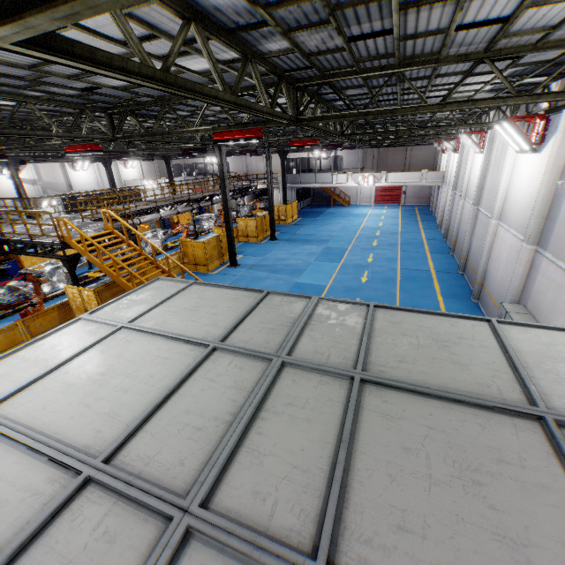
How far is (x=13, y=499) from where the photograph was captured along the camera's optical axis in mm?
2414

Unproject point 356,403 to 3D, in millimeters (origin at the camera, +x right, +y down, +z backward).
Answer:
(831, 1368, -3184)

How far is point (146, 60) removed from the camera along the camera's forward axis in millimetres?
3592

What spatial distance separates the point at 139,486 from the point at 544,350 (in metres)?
5.08

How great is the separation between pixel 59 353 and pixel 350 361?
435 centimetres

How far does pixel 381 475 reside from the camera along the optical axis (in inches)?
96.9

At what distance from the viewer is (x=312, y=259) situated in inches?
849

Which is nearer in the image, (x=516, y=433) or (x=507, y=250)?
(x=516, y=433)

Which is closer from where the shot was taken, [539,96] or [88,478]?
[88,478]

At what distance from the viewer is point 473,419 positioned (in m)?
2.93

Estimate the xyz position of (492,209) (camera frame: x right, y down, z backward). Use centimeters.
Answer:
(1019, -354, -1373)

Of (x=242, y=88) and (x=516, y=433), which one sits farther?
(x=242, y=88)

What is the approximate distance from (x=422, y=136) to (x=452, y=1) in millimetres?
18260

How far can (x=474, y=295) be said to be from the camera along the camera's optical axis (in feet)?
46.8

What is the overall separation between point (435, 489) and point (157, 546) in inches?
86.3

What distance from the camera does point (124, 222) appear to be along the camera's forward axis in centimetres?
1358

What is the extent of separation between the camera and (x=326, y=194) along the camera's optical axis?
46219 mm

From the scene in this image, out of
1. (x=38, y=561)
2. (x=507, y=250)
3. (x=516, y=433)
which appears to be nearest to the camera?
(x=38, y=561)

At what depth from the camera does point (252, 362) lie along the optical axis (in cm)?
392

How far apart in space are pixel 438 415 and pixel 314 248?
21.5 m

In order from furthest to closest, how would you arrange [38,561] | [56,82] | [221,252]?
[221,252] → [56,82] → [38,561]

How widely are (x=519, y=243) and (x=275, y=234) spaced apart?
21.4 m

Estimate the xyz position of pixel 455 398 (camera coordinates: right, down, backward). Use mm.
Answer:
(1929, 1291, -3141)
